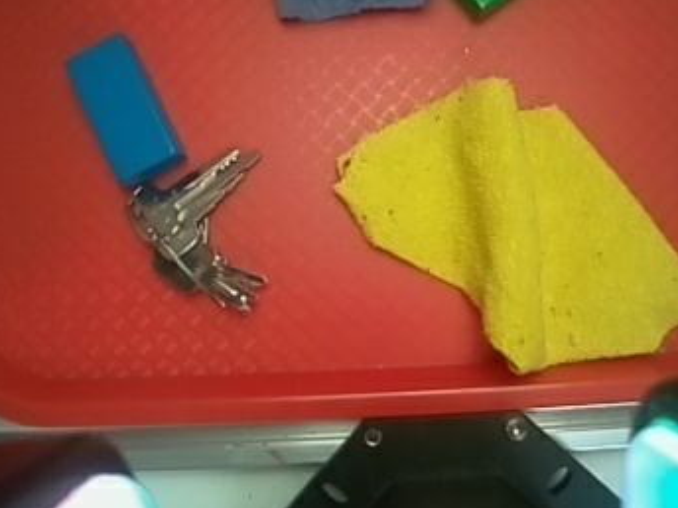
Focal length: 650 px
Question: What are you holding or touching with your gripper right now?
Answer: Nothing

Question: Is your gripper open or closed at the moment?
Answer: Open

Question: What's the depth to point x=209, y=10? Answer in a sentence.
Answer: The camera is 0.296 meters from point x=209, y=10.

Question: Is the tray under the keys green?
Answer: No, the tray is red.

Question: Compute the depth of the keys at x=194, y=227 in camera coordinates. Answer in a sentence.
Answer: It's about 0.285 meters away.

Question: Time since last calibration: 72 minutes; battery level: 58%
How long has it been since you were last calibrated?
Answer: 72 minutes

